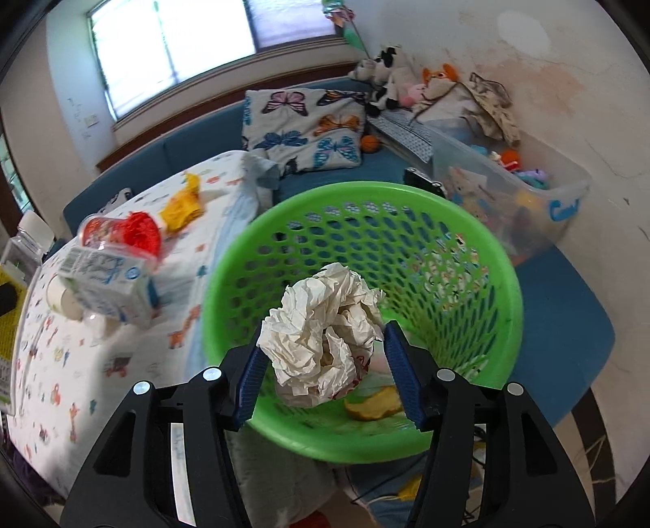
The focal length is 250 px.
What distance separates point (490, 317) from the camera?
7.04 inches

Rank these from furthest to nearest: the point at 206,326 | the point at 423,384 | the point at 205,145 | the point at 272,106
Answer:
the point at 205,145 > the point at 272,106 > the point at 206,326 > the point at 423,384

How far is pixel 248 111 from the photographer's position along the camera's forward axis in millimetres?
997

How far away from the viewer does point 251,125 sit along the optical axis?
1012 mm

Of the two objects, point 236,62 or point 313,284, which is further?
point 236,62

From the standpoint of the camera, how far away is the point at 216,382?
69 millimetres

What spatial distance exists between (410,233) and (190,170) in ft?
1.687

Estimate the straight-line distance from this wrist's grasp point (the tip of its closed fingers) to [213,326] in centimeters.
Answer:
11.0

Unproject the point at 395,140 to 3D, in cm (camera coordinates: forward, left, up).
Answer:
(92.3, -28.3, 50.2)

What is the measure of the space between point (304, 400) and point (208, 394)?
0.041m

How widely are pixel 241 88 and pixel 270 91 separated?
42.0 cm

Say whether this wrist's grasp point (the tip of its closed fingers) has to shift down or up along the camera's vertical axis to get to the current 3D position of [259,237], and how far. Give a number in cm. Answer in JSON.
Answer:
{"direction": "up", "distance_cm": 6.2}

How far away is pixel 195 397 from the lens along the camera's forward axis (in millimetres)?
61

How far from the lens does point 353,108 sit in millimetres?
1025

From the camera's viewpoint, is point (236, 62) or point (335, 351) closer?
point (335, 351)

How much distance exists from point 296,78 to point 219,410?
5.398 ft

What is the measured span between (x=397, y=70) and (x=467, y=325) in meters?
1.131

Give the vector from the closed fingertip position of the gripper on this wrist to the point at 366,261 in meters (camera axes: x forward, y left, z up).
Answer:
(0.216, -0.053, 0.037)

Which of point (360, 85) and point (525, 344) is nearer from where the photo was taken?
point (525, 344)

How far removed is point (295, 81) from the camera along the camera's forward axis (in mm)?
1227

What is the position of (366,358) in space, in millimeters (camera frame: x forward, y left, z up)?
(103, -17, -42)

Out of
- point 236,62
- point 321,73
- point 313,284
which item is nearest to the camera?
point 313,284

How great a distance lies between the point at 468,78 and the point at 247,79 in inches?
60.52

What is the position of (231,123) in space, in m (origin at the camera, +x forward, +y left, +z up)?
(1.054, 0.482, 0.695)

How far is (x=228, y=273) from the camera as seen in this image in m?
0.224

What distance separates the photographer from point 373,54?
1.082 metres

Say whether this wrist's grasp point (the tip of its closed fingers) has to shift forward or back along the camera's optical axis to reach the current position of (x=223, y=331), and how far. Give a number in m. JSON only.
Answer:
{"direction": "forward", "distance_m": 0.062}
